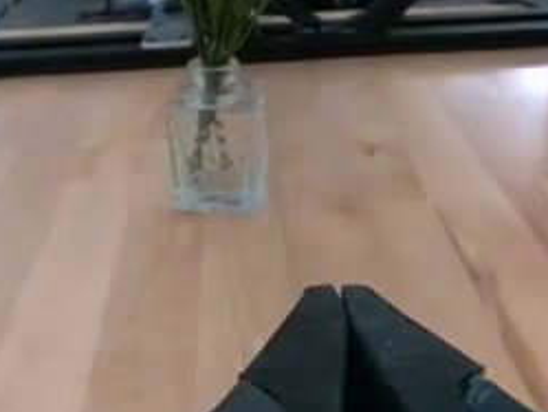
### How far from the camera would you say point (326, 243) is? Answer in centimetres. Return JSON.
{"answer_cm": 41}

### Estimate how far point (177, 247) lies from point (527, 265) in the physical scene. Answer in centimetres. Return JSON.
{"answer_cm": 19}

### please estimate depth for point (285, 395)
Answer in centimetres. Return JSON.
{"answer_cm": 7}

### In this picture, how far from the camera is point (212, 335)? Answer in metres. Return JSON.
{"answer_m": 0.34}

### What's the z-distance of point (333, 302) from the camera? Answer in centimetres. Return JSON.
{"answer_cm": 10}

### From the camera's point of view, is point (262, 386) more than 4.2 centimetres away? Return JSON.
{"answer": true}

